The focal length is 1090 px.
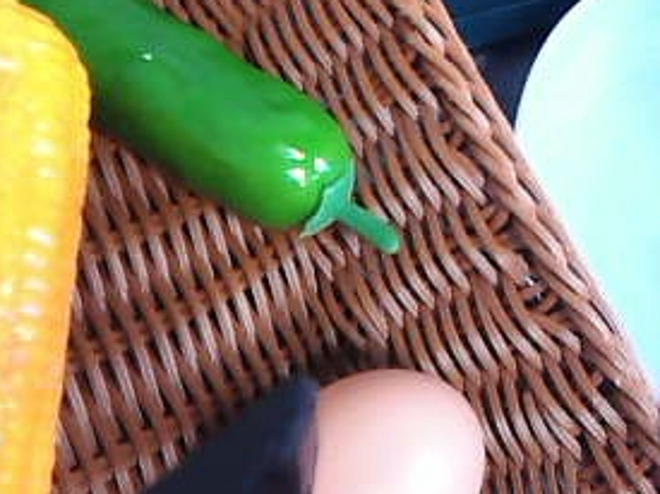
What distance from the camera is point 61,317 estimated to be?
0.22m

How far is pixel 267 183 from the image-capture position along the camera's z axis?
0.25 m

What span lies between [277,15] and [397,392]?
101 mm

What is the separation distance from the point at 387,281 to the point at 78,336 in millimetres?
72

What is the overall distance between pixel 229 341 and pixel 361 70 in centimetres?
7.2

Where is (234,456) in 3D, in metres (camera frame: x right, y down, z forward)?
(-0.009, 0.019, 0.108)

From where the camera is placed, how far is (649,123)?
1.191ft

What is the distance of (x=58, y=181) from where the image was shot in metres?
0.22

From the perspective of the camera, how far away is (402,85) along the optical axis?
0.862 ft

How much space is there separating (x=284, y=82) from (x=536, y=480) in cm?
11.3

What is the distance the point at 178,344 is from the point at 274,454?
0.531ft

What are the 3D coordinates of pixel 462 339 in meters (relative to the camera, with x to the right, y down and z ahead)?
(0.032, 0.023, 0.267)

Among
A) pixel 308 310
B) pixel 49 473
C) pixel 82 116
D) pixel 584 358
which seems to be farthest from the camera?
pixel 308 310

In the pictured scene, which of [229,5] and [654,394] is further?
[229,5]

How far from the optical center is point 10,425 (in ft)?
0.67

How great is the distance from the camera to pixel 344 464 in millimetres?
232

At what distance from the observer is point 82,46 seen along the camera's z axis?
25.1 cm

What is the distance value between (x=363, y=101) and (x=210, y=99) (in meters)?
0.04

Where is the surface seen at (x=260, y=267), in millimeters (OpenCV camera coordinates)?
(-17, 5, 280)

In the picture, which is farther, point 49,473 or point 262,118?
point 262,118

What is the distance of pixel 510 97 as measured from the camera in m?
0.34

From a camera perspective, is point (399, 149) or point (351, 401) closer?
point (351, 401)

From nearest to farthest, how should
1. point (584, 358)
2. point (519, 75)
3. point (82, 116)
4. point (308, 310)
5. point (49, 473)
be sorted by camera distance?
1. point (49, 473)
2. point (82, 116)
3. point (584, 358)
4. point (308, 310)
5. point (519, 75)
